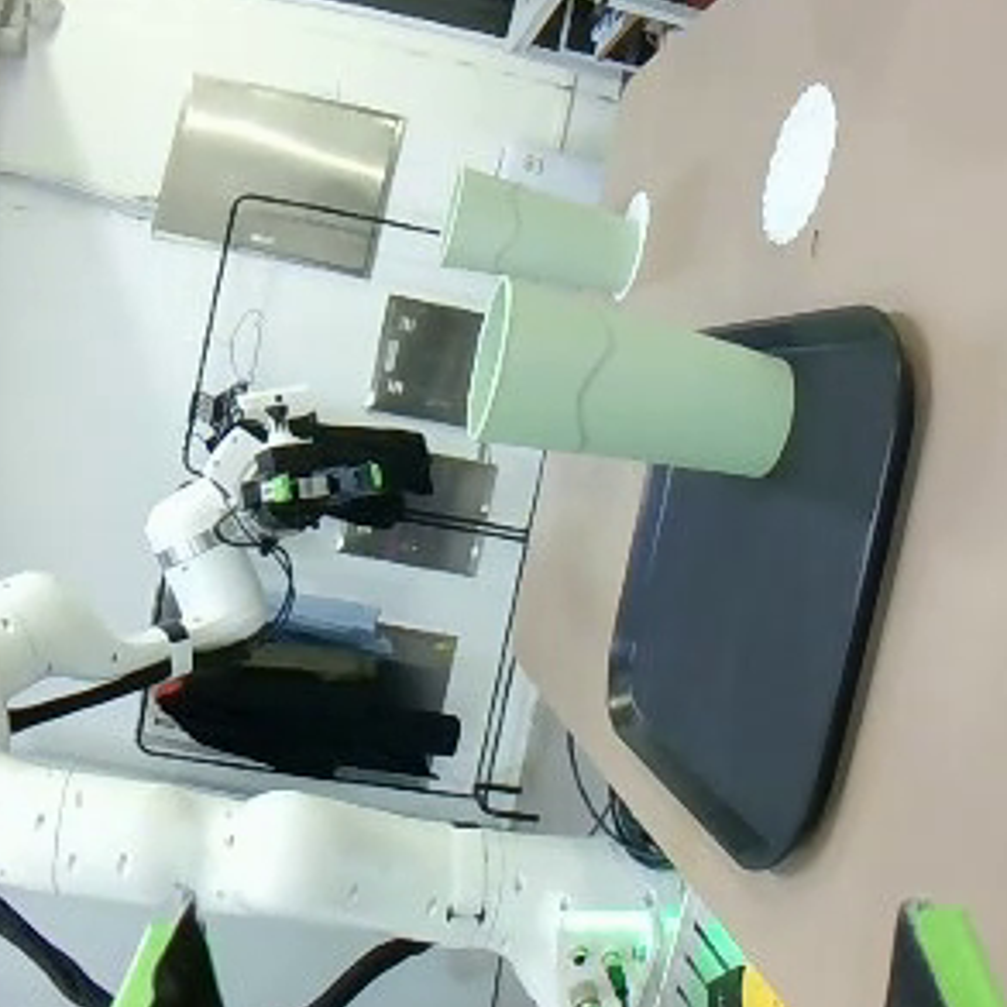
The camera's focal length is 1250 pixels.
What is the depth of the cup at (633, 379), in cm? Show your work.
True size ≈ 7.1 cm
Edge pixels: (623, 456), (642, 316)
Size in pixels = √((642 − 623)² + (456 − 316)²) = 141 px
Depth = focal length × true size ÷ size in pixels = 1250 × 7.1 ÷ 141 = 62.9 cm
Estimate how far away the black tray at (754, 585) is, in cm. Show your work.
True size ≈ 26.4 cm
Edge pixels: (696, 815), (821, 315)
Size in pixels = √((821 − 696)² + (815 − 315)²) = 515 px
Depth = focal length × true size ÷ size in pixels = 1250 × 26.4 ÷ 515 = 64.1 cm
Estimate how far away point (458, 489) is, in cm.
439.0
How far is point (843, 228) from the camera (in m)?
0.61
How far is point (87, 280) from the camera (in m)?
4.14
